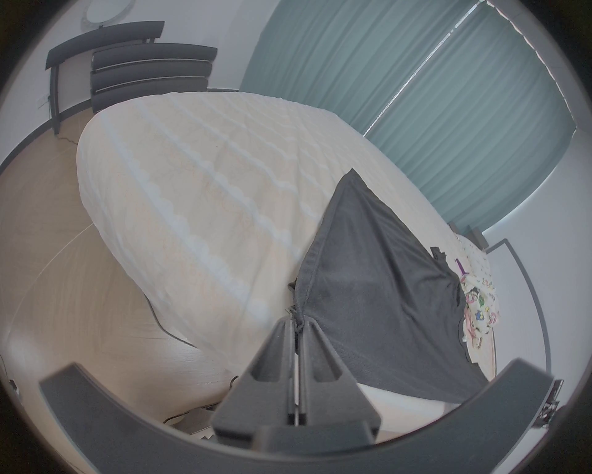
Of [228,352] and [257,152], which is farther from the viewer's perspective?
[257,152]

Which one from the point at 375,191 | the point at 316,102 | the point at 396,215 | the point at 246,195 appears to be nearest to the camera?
the point at 246,195

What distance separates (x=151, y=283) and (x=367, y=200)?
1.295 feet

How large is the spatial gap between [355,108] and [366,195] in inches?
58.70

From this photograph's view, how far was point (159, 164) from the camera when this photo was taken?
151 mm

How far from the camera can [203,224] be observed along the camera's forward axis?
0.484ft

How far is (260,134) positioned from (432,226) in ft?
2.801

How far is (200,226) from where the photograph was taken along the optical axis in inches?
5.71

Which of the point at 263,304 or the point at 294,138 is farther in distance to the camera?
the point at 294,138

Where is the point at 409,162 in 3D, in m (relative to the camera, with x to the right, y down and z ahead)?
(1.103, -0.714, 1.248)

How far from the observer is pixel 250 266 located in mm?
150

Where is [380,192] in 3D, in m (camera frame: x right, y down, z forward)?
(0.262, -0.137, 0.444)

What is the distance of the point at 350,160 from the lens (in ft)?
1.549

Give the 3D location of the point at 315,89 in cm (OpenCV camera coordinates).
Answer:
(21.4, -149.7, 126.2)

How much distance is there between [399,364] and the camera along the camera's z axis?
0.468ft

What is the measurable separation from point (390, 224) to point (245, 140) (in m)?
0.359

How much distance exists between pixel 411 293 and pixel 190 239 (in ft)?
1.029

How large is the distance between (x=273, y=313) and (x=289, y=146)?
0.321m

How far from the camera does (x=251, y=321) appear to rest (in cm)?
12.6

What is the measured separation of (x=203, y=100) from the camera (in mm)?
284

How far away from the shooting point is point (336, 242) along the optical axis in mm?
209

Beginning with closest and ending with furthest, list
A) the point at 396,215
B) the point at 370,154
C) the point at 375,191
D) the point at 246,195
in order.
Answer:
the point at 246,195 → the point at 396,215 → the point at 375,191 → the point at 370,154

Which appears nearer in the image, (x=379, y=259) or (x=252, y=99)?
(x=379, y=259)
